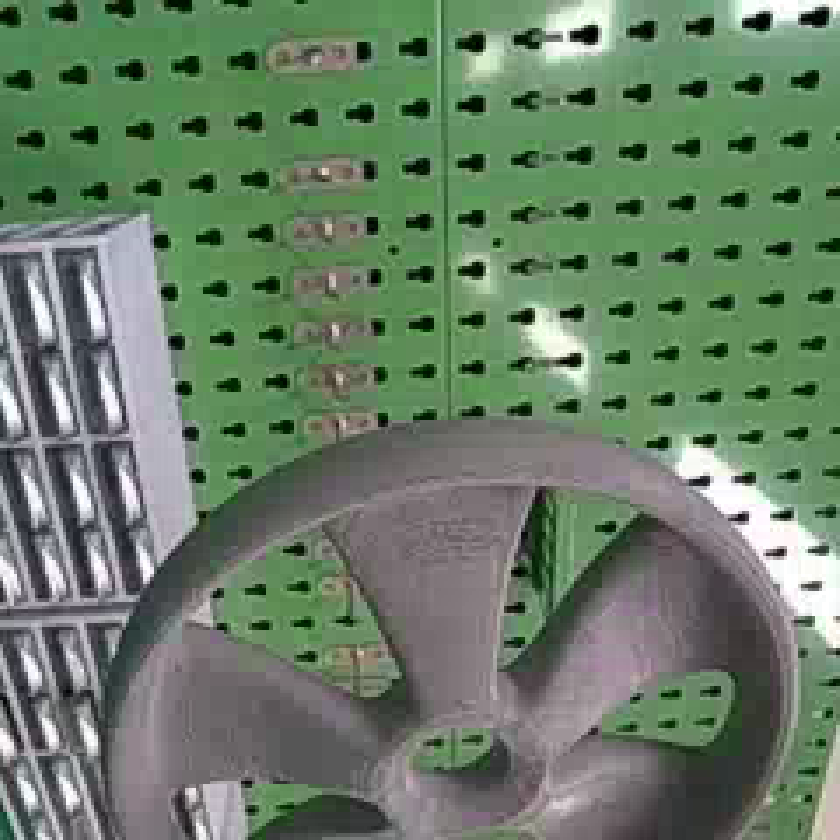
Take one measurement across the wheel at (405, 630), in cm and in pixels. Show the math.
True size ≈ 26.5 cm
Edge pixels: (127, 630), (792, 630)
Size in pixels = 792 - 127 = 665 px
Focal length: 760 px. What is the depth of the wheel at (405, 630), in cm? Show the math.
Depth = focal length · true size / size in pixels = 760 · 26.5 / 665 = 30.3 cm
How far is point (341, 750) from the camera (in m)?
0.307
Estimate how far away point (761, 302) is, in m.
0.750
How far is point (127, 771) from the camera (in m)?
0.303
